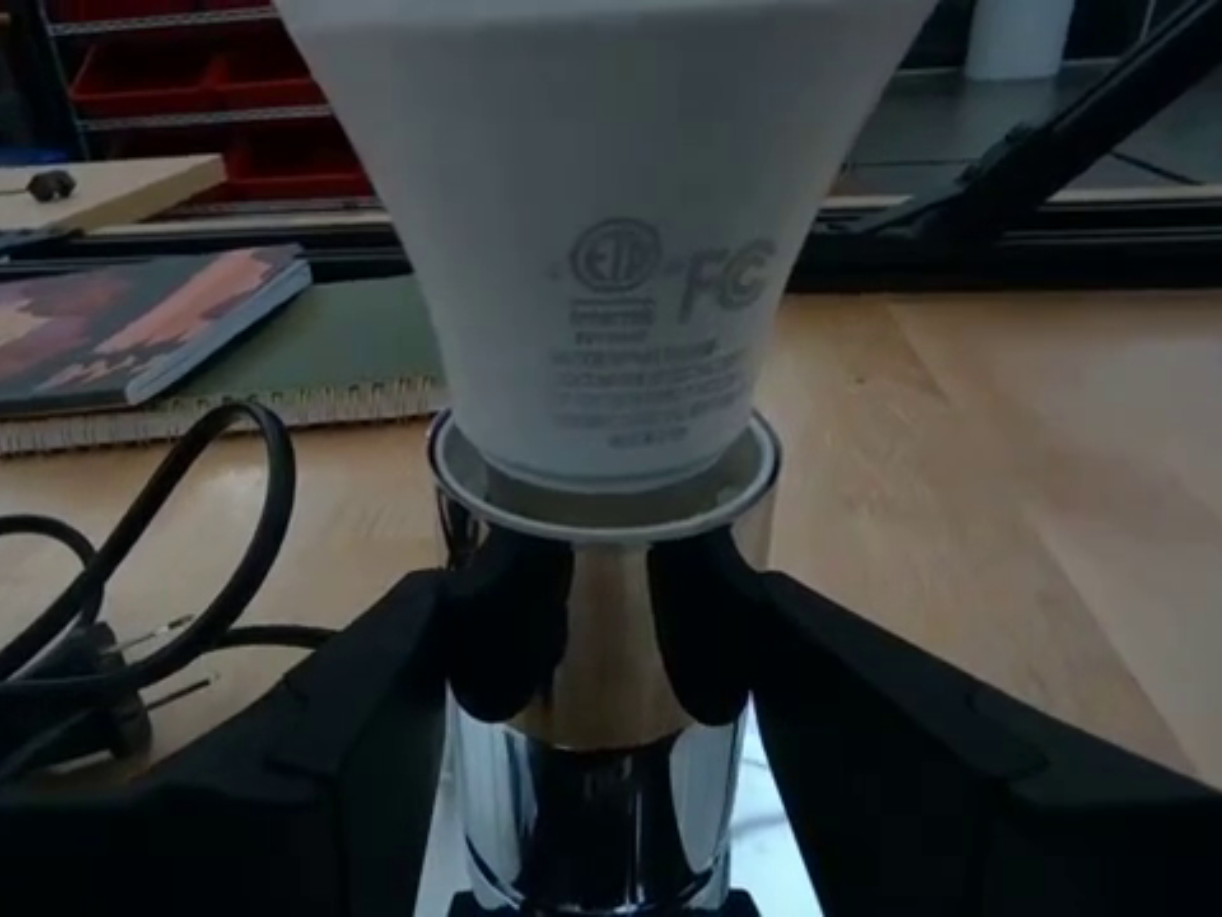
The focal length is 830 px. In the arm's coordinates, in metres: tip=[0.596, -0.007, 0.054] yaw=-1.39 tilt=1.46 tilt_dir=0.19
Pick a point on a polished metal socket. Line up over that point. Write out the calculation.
Polished metal socket: at (589, 739)
Going straight down, the gripper lands at: (600, 878)
Gap right in the image ≈ -0.002 m
Gap up in the image ≈ -0.021 m (as if seen from straight overhead; perspective puts the point's pixel above the landing spot)
Image right, in the arm's axes = (cos(yaw), sin(yaw)) = (cos(-1.39), sin(-1.39)) = (0.180, -0.984)
Image up, in the arm's axes = (-sin(yaw), cos(yaw)) = (0.984, 0.180)
Move = gap right × image right + gap up × image up = -0.002 × (0.180, -0.984) + (-0.021) × (0.984, 0.180) = (-0.021, -0.002) m
Goal = tip + move = (0.596, -0.007) + (-0.021, -0.002) = (0.575, -0.009) m
Distance to move = √((-0.021)² + (-0.002)²) = 0.021 m
Already lined up (within 0.02 m)? 0.021 ≥ 0.02, so no
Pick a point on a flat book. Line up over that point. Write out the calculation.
Flat book: at (3, 332)
Going straight down, the gripper lands at: (600, 878)
Gap right in the image ≈ -0.221 m
Gap up in the image ≈ 0.230 m
Image right, in the arm's axes = (cos(yaw), sin(yaw)) = (cos(-1.39), sin(-1.39)) = (0.180, -0.984)
Image up, in the arm's axes = (-sin(yaw), cos(yaw)) = (0.984, 0.180)
Move = gap right × image right + gap up × image up = -0.221 × (0.180, -0.984) + 0.230 × (0.984, 0.180) = (0.187, 0.259) m
Goal = tip + move = (0.596, -0.007) + (0.187, 0.259) = (0.783, 0.252) m
Distance to move = √(0.187² + 0.259²) = 0.319 m
Already lined up (within 0.02 m)? 0.319 ≥ 0.02, so no
